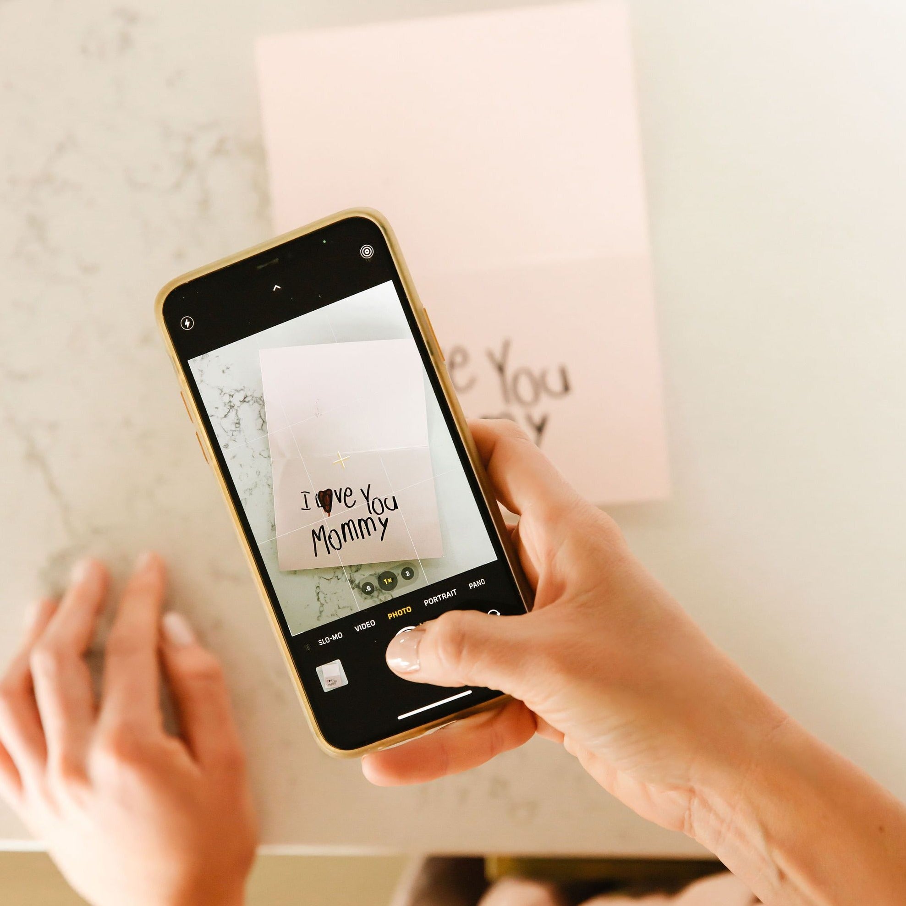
Query: Before I do anything, I need to know how wide the smartphone is. No need to be exact. Reply in plain English.
Result: The smartphone is roughly 7 cm across.
Query: How wide do my fingers need to spread to hold the gold phone case? No need to be exact. Reply in plain English.
Result: A grasp on the gold phone case requires a jaw opening of about 8 cm.
Query: Estimate, in the real 3D scene, the distance from the smartphone @ x=343, y=468 to the gold phone case @ x=449, y=402. No need to be exact. Reply in plain English.
Result: A straight line from the smartphone @ x=343, y=468 to the gold phone case @ x=449, y=402 would be 4 cm long.
Query: What size is the gold phone case along its longest edge? No need to be exact. Reply in plain English.
Result: The real-world length of the gold phone case comes to approximately 16 cm.
Query: How long is the smartphone at its longest point? No need to be exact. Reply in plain English.
Result: Judging from the image, the smartphone is about 16 cm long.
